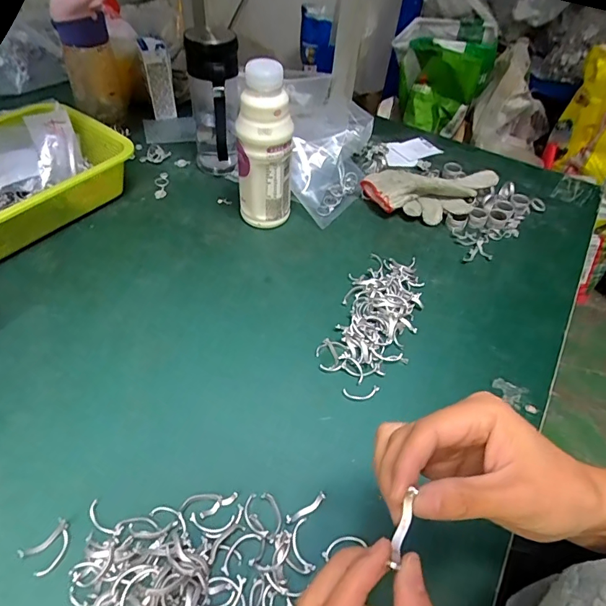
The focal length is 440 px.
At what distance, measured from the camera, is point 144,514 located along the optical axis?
342mm

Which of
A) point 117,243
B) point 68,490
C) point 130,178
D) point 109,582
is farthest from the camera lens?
point 130,178

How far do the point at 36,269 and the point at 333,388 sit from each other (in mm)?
367

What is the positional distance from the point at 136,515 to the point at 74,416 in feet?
0.38

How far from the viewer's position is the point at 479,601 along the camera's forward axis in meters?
0.32

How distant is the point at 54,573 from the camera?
1.025 feet

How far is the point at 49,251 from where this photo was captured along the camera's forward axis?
0.53m

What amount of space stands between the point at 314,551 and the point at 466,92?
6.236 feet

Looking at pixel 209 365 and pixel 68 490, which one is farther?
pixel 209 365

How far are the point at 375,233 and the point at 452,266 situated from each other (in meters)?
0.11

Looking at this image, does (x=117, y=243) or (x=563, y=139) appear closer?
(x=117, y=243)

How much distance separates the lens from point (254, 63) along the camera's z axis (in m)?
0.45

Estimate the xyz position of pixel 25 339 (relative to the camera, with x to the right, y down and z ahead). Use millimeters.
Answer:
(-281, 37, 442)

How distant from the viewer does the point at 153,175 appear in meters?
0.64

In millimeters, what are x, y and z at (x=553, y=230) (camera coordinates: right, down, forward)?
(364, -105, 637)

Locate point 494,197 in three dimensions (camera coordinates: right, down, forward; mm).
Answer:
(283, -155, 644)

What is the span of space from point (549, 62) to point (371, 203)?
1221mm

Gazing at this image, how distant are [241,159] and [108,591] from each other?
43.6 centimetres

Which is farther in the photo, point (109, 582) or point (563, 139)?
point (563, 139)

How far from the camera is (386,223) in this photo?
613 mm

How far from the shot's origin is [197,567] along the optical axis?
0.31 meters

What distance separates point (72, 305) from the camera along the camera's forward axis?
0.48 metres

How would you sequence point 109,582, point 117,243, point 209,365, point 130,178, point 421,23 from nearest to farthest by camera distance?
point 109,582, point 209,365, point 117,243, point 130,178, point 421,23
